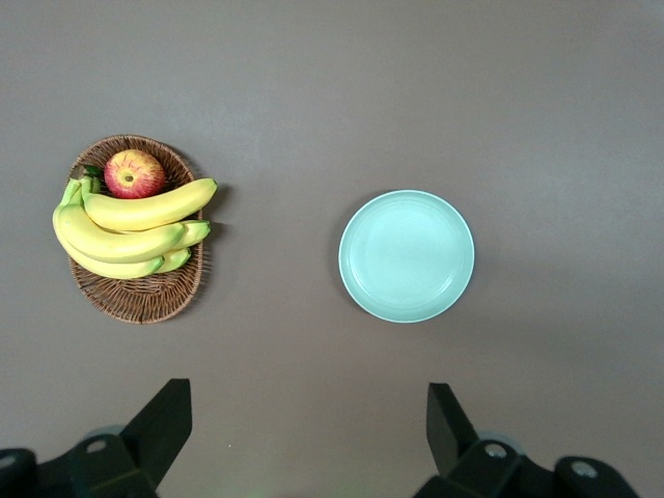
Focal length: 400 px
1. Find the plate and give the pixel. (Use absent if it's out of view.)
(405, 255)
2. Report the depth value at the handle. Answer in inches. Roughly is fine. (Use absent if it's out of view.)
absent
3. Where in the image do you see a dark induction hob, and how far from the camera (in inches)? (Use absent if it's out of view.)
absent
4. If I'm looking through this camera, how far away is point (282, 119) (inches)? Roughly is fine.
The z-distance from the camera to point (282, 119) is 23 inches.
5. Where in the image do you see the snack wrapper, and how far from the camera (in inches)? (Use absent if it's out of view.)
absent
